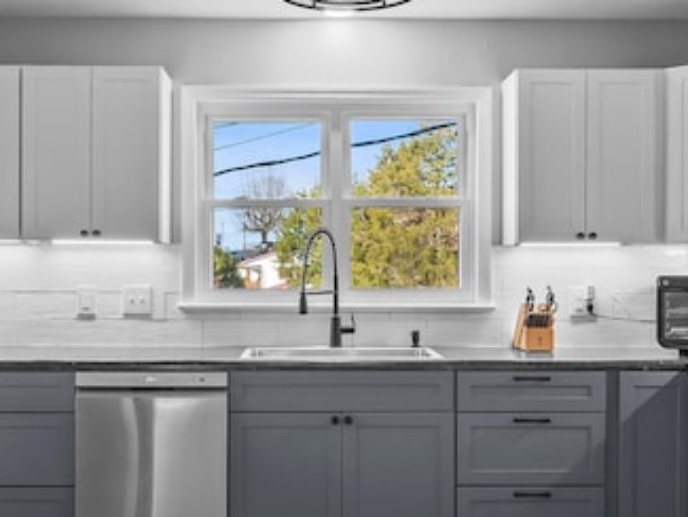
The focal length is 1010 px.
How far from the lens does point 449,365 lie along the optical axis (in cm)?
392

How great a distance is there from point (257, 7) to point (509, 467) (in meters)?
2.21

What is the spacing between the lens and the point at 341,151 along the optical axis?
4.70 metres

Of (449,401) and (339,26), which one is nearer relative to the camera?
(449,401)

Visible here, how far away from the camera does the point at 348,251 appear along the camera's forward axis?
470cm

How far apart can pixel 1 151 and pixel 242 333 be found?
51.6 inches

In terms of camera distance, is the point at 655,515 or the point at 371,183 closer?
the point at 655,515

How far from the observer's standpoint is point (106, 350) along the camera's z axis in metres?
4.35

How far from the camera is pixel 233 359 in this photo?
396 centimetres

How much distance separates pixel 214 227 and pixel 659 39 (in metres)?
2.20

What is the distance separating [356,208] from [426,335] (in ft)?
2.19

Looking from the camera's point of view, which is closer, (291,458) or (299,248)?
(291,458)

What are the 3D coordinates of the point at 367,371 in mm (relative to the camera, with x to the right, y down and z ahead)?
(90, 439, 3907)

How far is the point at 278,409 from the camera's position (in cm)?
391

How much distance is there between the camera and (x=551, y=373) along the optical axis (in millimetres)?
3953

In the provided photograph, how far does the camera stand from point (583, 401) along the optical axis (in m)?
3.96

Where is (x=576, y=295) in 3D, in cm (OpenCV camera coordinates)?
(106, 17, 467)

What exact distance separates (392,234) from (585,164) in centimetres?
92

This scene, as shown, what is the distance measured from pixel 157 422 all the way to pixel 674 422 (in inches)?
79.2

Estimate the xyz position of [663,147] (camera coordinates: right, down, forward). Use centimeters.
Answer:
(136, -47, 440)

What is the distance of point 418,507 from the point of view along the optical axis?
391 cm
